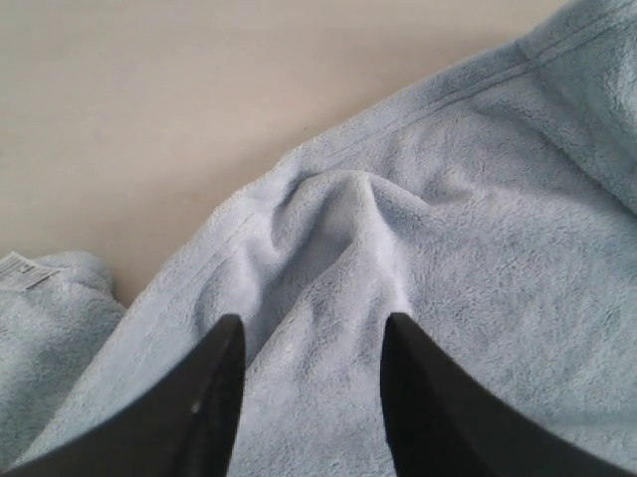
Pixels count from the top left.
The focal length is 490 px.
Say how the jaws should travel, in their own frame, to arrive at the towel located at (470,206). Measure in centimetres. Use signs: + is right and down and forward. [9.4, 2.4, 17.4]
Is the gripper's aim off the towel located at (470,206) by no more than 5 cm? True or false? false
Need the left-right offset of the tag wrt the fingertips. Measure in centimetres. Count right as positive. -17.9
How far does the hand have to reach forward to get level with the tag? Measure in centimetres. 17.3
